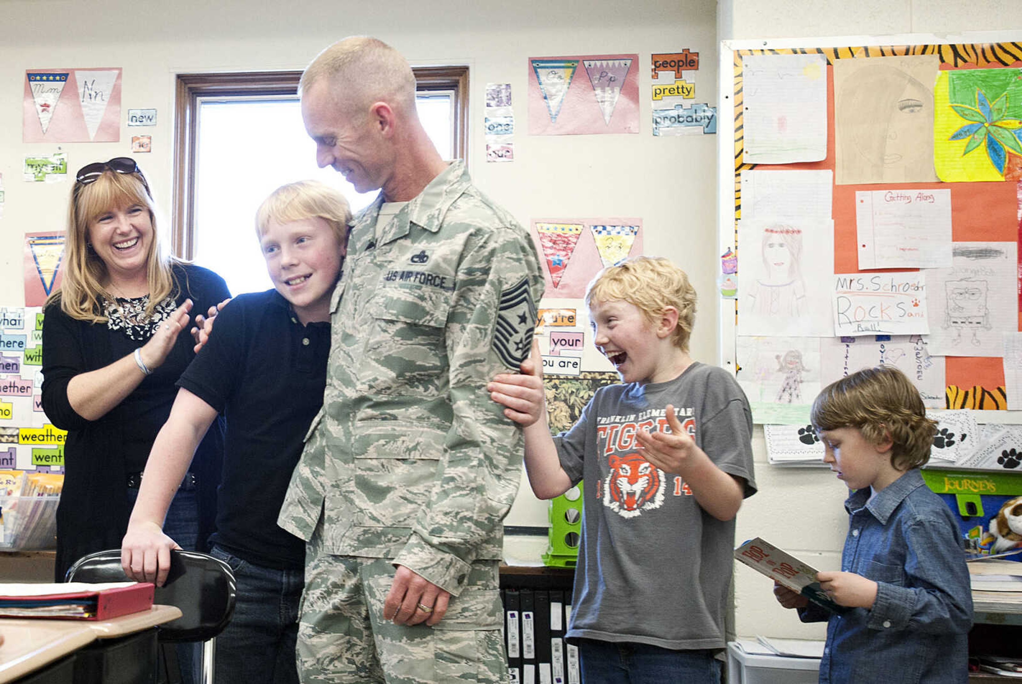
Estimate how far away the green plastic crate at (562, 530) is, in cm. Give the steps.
Endpoints: (580, 482), (569, 567)
True size: about 26.5 cm
Size in pixels = sqrt((580 - 569)^2 + (567 - 482)^2) = 86 px
Focal length: about 870 px
Depth = focal length * true size / size in pixels = 870 * 26.5 / 86 = 268.1 cm
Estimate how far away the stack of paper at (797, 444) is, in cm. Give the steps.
Endpoints: (766, 446), (823, 445)
True size: about 17.4 cm
Size in pixels = sqrt((823 - 766)^2 + (446 - 445)^2) = 57 px
Depth = focal length * true size / size in pixels = 870 * 17.4 / 57 = 265.6 cm
